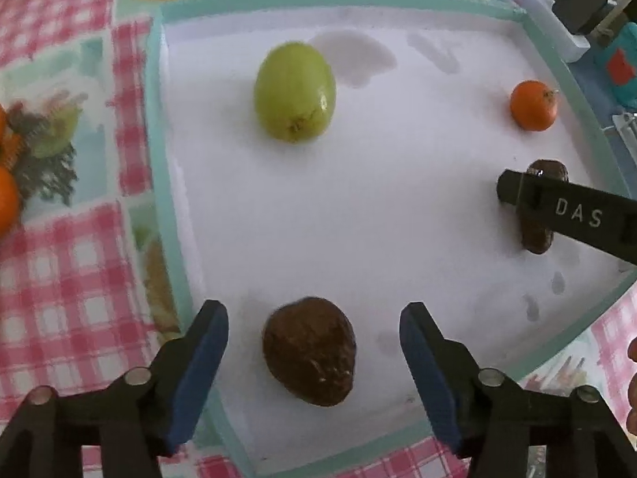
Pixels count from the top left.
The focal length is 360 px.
The dark avocado @ x=309, y=351 has a width of 1.4 inches.
The camera is separated from the white tray @ x=362, y=223 by 6.6 inches.
The dark avocado @ x=309, y=351 and the white tray @ x=362, y=223 sit about 2.8 inches from each other.
The camera sees the checked bench @ x=62, y=269 at a depth of 5.4 inches.
